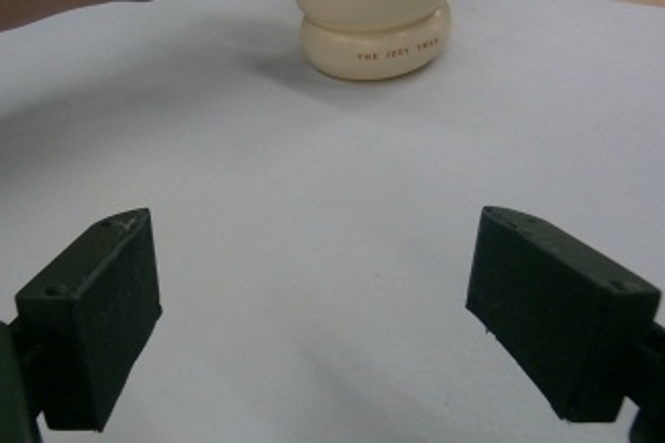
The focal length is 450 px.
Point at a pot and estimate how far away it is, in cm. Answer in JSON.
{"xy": [374, 37], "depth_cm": 27.3}
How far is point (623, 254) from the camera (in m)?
0.18
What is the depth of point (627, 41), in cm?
28.3
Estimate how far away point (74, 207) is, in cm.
25.3
